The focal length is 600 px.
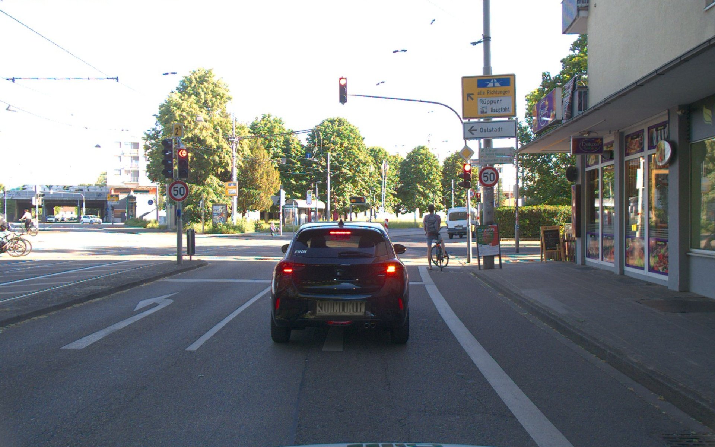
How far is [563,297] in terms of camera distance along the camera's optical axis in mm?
10429

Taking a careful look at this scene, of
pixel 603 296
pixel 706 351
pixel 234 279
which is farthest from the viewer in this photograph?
pixel 234 279

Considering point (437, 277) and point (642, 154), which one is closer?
point (642, 154)

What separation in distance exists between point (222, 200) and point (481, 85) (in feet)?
153

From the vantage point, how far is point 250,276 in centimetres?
1520

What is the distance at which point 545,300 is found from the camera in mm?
10129

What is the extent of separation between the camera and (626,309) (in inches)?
348

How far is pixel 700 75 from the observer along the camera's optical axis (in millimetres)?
8405

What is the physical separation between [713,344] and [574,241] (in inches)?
479

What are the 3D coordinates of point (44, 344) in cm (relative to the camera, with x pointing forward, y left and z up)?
(712, 377, -140)

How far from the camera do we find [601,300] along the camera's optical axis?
981 centimetres

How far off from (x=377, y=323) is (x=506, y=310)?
379 cm

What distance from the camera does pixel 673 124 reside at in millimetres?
10936

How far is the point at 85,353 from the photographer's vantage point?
21.8ft

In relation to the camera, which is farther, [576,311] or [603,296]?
[603,296]

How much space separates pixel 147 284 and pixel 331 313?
778 cm

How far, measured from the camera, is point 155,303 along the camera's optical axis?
34.6ft

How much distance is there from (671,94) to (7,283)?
14.0 meters

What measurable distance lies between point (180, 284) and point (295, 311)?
7.37 meters

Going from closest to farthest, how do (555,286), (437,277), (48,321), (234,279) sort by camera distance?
(48,321)
(555,286)
(234,279)
(437,277)

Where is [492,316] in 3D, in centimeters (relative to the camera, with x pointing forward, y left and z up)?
(945, -202, -144)

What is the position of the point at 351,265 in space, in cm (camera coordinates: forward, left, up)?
(695, 13, -50)

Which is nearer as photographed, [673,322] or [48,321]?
[673,322]
